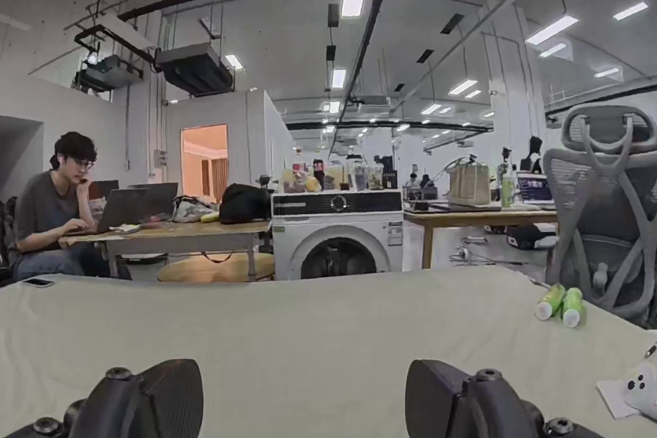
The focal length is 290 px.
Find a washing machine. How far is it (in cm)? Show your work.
Position in the image: (325, 234)
Endpoints: (273, 236), (402, 230)
Span in pixels = √((402 − 273)² + (236 − 230)²) = 129 px
Physical span ≈ 58.1 cm
Depth = focal length × physical span / span in pixels = 290 × 58.1 / 129 = 130.6 cm
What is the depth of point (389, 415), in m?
0.331
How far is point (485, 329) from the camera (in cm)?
51.1
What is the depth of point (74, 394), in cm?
35.1
